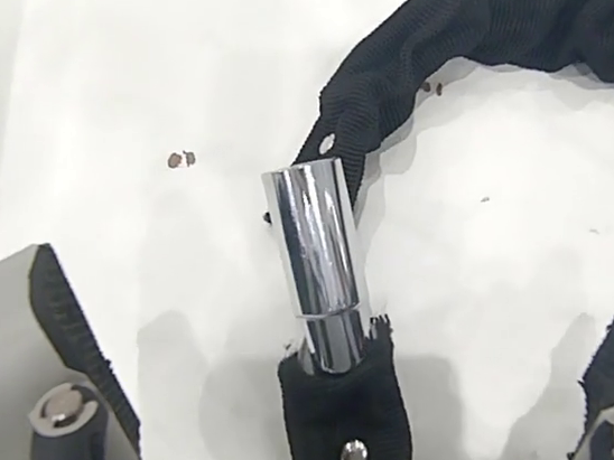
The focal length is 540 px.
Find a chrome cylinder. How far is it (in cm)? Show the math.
Pixel: (310, 210)
Edge pixels: (301, 163), (343, 372)
Span in pixels = √((343 − 301)² + (372 − 163)²) = 213 px
Physical span ≈ 4.8 cm
Depth = focal length × physical span ÷ span in pixels = 540 × 4.8 ÷ 213 = 12.2 cm
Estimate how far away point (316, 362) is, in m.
0.124
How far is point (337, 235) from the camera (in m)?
0.120
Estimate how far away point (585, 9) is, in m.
0.149
